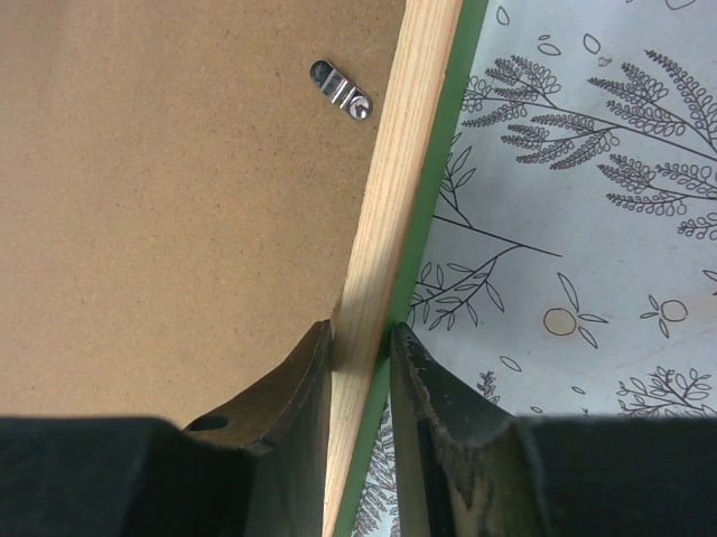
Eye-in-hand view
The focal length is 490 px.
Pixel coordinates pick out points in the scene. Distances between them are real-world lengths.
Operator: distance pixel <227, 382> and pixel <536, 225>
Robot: approximately 0.121 meters
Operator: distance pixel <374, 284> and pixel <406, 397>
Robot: approximately 0.051 meters
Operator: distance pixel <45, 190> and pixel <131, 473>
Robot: approximately 0.228 meters
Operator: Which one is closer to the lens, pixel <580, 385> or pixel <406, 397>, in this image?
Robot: pixel <406, 397>
